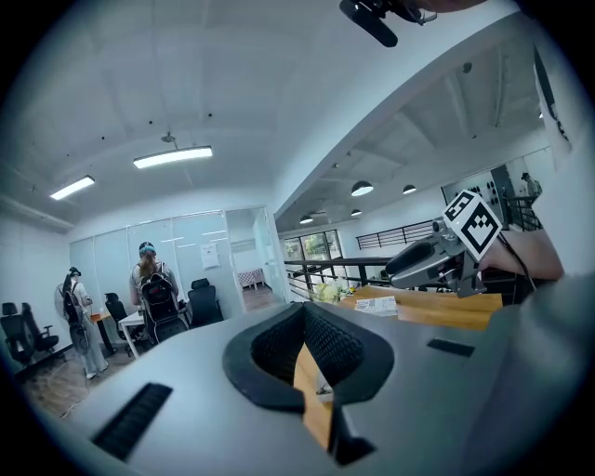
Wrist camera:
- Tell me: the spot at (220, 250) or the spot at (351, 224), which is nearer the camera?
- the spot at (220, 250)
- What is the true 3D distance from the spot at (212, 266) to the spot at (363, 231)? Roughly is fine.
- 7.9 metres
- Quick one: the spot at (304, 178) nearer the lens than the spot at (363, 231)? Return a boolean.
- true
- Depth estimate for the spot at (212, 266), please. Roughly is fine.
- 2.5 metres
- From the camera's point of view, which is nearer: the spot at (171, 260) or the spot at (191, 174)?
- the spot at (171, 260)
